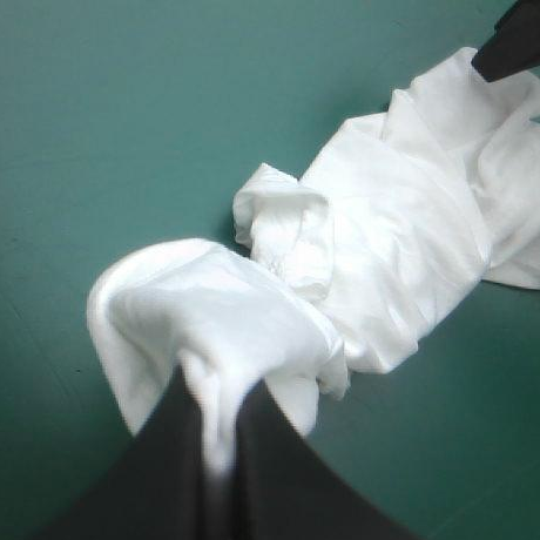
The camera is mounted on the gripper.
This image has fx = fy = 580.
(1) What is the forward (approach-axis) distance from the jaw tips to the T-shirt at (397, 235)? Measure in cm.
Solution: 22.0
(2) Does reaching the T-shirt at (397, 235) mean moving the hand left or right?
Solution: right
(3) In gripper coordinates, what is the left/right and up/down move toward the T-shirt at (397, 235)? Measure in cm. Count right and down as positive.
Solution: (10.7, 3.9)
